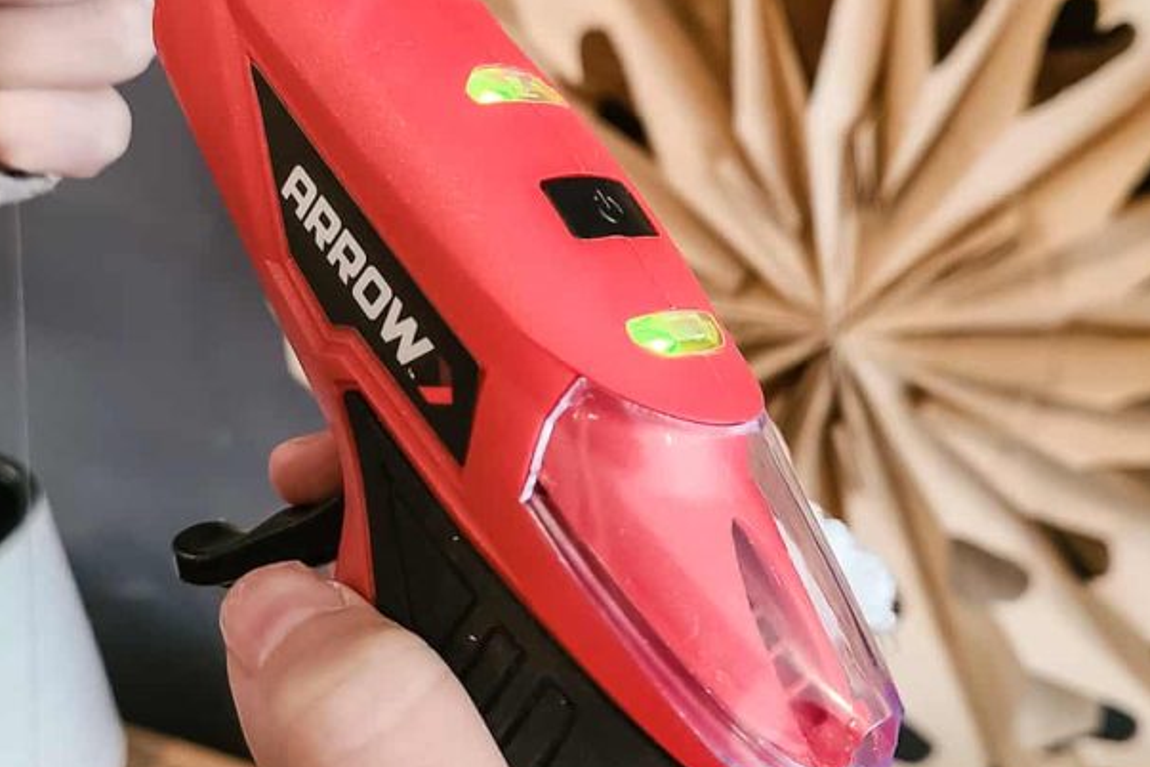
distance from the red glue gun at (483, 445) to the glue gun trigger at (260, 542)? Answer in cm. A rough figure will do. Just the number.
6
